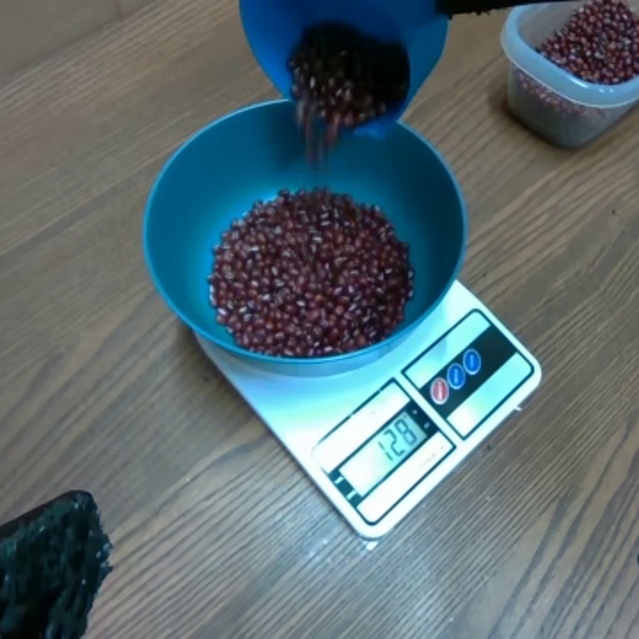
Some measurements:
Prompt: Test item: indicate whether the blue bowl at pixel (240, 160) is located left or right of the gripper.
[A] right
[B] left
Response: [B]

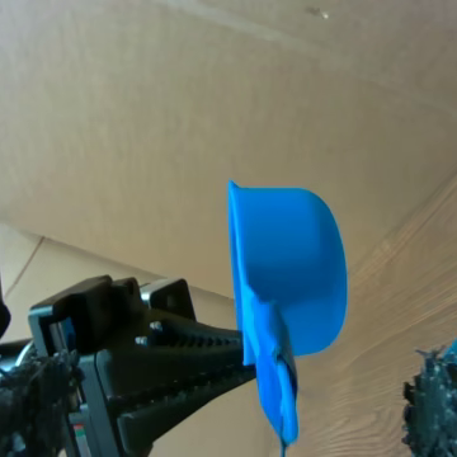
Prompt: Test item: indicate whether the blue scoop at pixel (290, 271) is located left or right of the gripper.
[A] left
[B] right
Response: [B]

